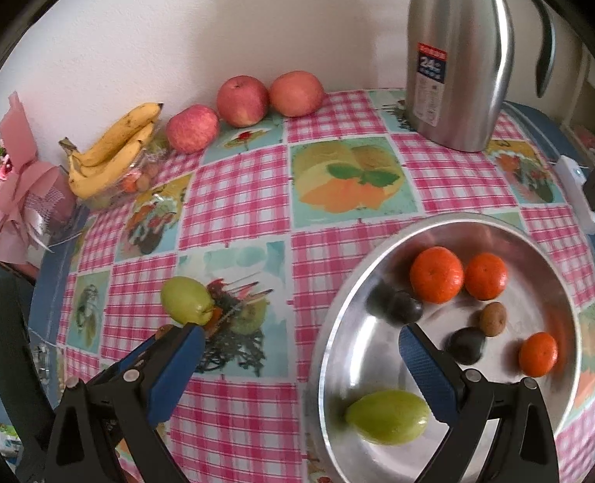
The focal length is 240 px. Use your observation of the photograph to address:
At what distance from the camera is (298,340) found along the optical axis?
0.17m

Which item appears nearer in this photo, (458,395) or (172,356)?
(458,395)

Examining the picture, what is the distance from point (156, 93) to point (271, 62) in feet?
0.64

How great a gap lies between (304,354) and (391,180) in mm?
175

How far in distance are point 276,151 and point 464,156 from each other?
0.732ft

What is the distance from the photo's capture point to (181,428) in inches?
5.61

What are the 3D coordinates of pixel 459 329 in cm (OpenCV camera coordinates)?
(11.4, 6.0, 13.1)

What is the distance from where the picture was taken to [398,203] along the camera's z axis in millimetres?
200

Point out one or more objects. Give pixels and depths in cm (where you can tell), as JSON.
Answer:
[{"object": "pink wrapped bouquet", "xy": [26, 186]}, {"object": "green mango", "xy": [387, 417], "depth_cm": 10.1}, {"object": "steel thermos jug", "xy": [458, 65]}, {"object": "steel tray", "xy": [332, 325], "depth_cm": 13.6}]

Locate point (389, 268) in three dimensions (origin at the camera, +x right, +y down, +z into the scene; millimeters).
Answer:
(63, 18, 156)

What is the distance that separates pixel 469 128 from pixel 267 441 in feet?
1.18

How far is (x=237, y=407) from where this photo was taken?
0.15 m

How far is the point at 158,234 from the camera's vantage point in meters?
0.25

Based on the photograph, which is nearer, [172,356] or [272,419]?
[172,356]

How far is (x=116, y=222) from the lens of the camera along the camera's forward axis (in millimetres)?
288

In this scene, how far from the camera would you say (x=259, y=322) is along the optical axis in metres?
0.18

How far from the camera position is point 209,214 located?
0.793 feet

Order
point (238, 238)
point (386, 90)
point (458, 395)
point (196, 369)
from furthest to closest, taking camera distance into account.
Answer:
point (386, 90) → point (238, 238) → point (196, 369) → point (458, 395)
